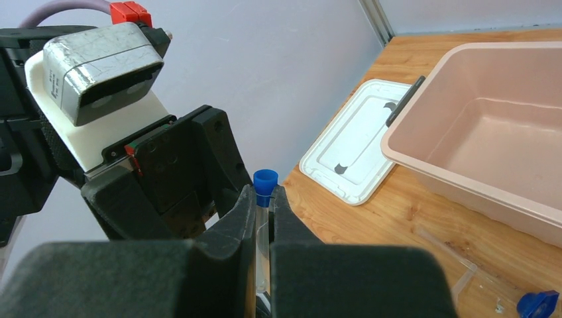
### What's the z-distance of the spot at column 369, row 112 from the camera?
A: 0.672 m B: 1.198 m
A: 0.672 m

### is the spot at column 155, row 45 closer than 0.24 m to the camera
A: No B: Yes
B: Yes

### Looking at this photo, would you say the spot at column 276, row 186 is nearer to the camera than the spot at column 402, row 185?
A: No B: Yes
B: Yes

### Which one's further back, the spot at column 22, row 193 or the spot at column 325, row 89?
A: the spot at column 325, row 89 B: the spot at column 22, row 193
A: the spot at column 325, row 89

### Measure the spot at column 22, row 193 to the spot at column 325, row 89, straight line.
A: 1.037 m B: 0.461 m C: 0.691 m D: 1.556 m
C: 0.691 m

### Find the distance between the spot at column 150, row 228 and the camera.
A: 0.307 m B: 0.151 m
B: 0.151 m

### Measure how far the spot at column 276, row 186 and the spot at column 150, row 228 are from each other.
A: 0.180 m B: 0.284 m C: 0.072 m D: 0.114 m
C: 0.072 m

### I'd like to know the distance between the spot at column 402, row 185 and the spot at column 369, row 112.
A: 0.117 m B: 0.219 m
B: 0.219 m

